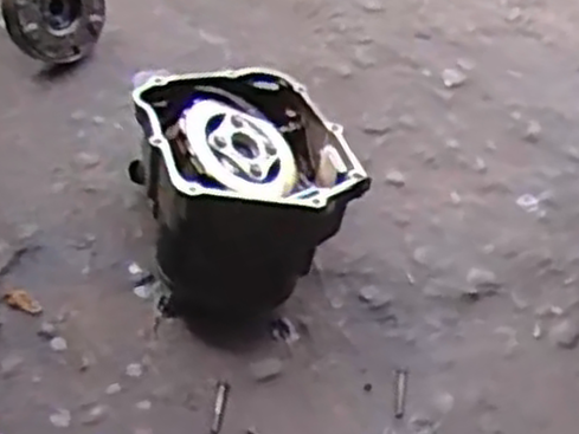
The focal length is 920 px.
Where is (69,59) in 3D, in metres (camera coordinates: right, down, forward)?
(-0.226, -0.162, 0.931)

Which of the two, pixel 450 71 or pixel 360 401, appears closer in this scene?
pixel 360 401

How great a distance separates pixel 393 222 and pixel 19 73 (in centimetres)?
40.3

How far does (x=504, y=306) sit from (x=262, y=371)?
0.241 m

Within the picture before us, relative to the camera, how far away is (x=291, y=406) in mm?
757

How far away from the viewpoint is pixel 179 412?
2.432 ft

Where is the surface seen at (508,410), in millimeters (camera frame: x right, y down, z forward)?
(187, 167, 795)

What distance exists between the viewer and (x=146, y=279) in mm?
807

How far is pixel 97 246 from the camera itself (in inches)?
32.19

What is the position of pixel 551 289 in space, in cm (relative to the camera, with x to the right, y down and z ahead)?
(24.4, 6.8, 87.1)

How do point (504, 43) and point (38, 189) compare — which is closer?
point (38, 189)

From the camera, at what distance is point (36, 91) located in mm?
914

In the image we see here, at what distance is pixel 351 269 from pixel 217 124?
188mm

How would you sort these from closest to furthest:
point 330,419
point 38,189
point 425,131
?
point 330,419
point 38,189
point 425,131

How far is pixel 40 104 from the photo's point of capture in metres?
0.905

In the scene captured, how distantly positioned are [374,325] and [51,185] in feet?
1.069

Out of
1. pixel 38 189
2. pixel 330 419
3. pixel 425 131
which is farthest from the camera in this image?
pixel 425 131

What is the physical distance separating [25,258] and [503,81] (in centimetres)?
54.8

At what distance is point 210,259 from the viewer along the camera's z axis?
2.360ft

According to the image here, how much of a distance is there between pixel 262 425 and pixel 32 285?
0.773 ft

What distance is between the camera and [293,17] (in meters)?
1.040

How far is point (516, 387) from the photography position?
810 millimetres
